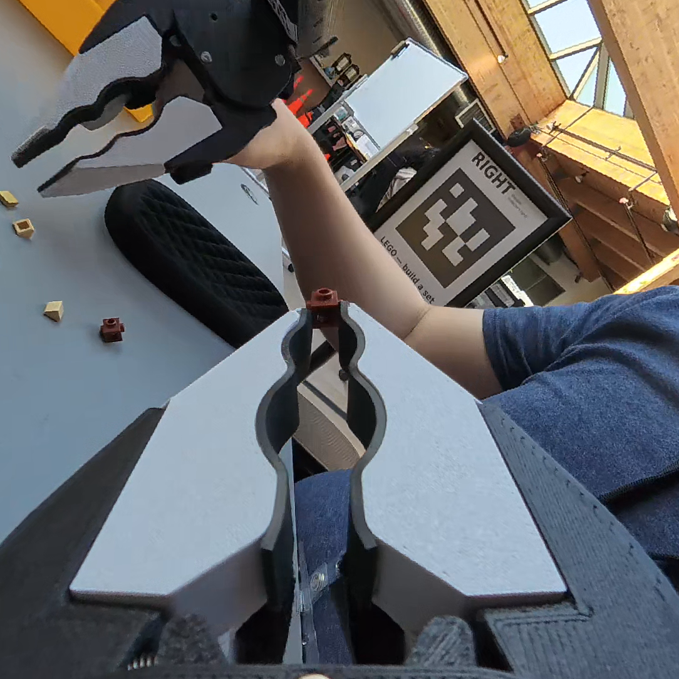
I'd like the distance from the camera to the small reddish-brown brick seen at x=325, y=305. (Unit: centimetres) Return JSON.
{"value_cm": 14.1}
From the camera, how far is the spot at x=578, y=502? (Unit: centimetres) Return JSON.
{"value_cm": 7.6}
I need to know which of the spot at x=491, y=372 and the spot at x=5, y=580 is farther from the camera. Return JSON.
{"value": "spot at x=491, y=372"}
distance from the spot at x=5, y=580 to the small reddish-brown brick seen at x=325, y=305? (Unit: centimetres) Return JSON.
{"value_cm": 9.6}
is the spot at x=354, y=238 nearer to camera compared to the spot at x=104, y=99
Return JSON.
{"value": false}
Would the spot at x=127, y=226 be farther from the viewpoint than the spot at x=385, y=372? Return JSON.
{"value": true}
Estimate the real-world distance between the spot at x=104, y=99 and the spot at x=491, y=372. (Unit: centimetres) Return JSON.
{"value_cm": 34.8}
